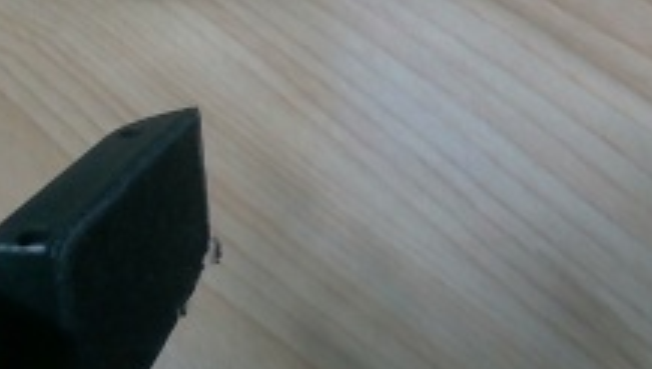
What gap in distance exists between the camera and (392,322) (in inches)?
4.93

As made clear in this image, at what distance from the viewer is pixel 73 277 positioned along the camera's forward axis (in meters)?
0.067

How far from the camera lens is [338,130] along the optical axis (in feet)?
0.475

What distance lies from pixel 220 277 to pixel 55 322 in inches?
2.63

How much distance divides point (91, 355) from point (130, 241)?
1.2 cm

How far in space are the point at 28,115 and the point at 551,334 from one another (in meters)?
0.124

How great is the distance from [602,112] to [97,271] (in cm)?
11.0

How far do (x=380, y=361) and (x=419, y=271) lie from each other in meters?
0.018

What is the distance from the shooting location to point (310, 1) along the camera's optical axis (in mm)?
162

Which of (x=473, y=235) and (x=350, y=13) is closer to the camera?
(x=473, y=235)

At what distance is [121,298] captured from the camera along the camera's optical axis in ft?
0.247

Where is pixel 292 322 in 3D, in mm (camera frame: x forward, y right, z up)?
(128, -6, -26)

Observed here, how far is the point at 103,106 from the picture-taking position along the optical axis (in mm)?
156

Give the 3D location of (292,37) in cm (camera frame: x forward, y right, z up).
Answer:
(15.8, -0.8, 3.6)

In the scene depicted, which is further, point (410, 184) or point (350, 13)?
point (350, 13)

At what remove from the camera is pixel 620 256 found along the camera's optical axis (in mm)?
124

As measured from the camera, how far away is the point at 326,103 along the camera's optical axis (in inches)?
5.84

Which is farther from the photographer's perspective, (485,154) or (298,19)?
(298,19)

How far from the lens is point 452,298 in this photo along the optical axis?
0.412 ft

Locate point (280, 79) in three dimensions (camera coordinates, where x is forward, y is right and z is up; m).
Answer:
(0.153, -0.010, 0.025)

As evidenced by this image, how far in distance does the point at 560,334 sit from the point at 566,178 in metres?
0.032
